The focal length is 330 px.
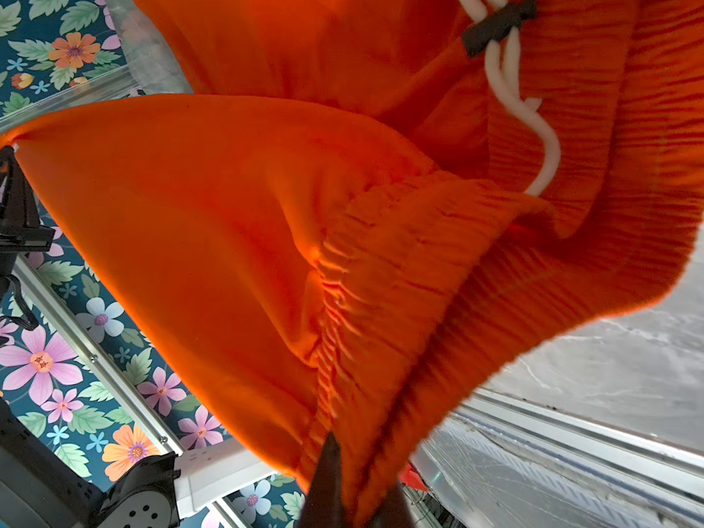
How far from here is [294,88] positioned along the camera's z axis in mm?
226

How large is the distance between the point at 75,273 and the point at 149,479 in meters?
0.496

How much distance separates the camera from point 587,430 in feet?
0.850

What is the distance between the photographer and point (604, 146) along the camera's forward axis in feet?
0.387

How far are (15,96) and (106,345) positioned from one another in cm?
48.0

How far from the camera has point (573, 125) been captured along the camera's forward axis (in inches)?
4.77

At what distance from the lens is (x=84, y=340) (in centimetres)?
66.5

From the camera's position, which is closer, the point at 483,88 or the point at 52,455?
the point at 483,88

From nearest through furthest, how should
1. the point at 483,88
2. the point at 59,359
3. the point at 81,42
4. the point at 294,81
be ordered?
the point at 483,88, the point at 294,81, the point at 81,42, the point at 59,359

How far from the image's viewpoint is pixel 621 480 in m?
0.262

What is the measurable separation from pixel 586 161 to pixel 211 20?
26.6 cm

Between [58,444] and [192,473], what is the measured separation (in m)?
0.458

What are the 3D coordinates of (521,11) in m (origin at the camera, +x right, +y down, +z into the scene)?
(0.059, -0.083, 0.114)

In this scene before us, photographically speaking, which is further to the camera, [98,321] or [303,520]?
[98,321]

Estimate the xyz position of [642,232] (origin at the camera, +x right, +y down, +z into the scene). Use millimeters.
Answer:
(106, -11, 120)

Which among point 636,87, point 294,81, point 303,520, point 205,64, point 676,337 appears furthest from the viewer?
point 205,64

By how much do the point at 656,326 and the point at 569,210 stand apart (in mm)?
95

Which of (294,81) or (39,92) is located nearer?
(294,81)

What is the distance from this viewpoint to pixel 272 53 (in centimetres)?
22.4

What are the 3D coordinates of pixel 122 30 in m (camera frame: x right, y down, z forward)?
(-0.396, -0.378, 0.564)

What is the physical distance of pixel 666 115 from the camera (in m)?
0.106

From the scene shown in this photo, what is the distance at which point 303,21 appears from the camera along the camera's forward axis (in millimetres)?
194

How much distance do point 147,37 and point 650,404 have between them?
68.1 centimetres
